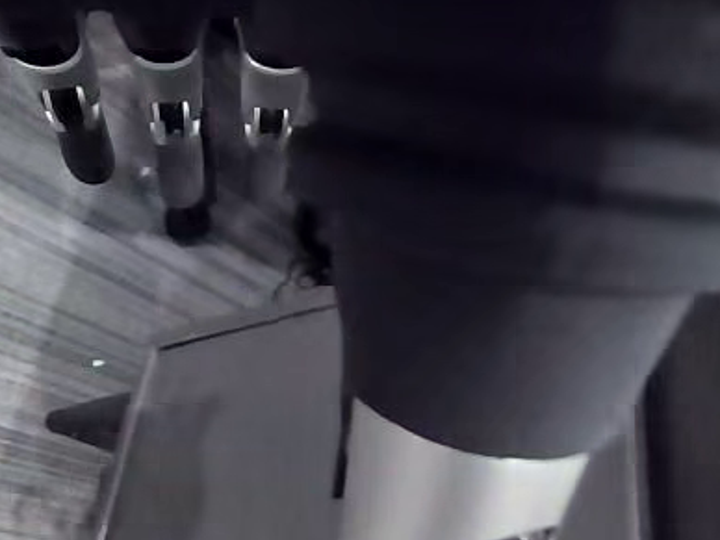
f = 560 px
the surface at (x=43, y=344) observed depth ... 569 millimetres
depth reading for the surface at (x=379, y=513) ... 71 millimetres
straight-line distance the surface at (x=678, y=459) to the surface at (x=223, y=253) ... 669 millimetres
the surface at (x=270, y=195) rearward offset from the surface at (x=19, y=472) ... 356 millimetres
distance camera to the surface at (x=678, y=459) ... 193 millimetres
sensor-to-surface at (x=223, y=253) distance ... 786 millimetres
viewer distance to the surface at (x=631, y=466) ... 201 millimetres
